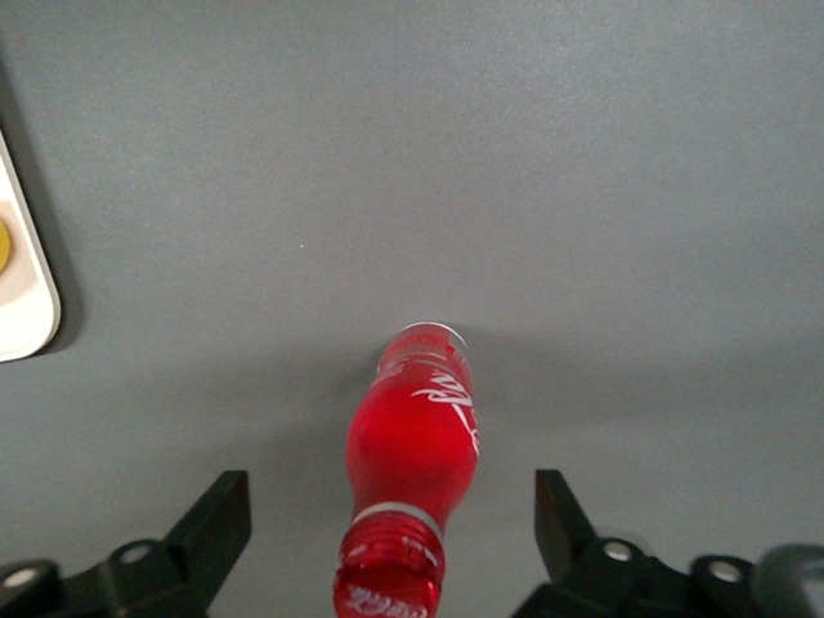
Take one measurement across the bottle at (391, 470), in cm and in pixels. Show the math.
True span ≈ 4.2 cm
Endpoints: (348, 467), (471, 478)
Span in the image = sqrt((471 - 348)^2 + (478 - 467)^2) = 123 px
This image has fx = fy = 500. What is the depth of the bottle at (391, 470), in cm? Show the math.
Depth = focal length * true span / span in the image = 500 * 4.2 / 123 = 17.1 cm
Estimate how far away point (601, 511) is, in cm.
30.9
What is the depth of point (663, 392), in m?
0.293
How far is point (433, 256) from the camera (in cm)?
28.1
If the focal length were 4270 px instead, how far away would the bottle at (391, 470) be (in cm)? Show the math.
Depth = focal length * true span / span in the image = 4270 * 4.2 / 123 = 145.8 cm
